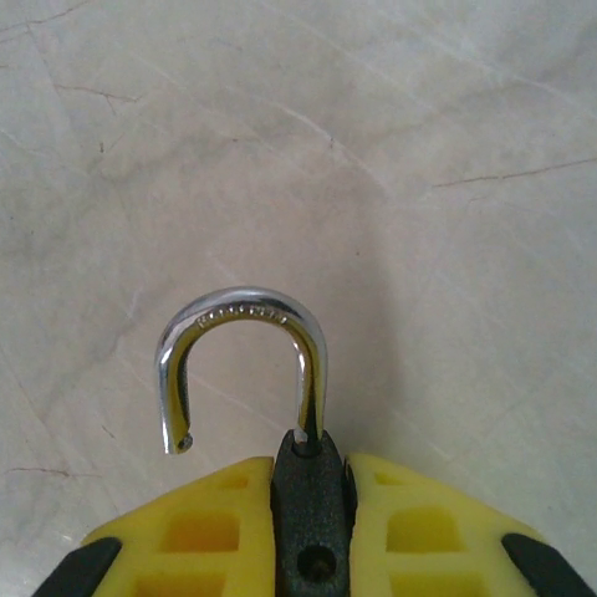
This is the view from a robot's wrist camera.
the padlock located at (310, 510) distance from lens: 7.3 centimeters.
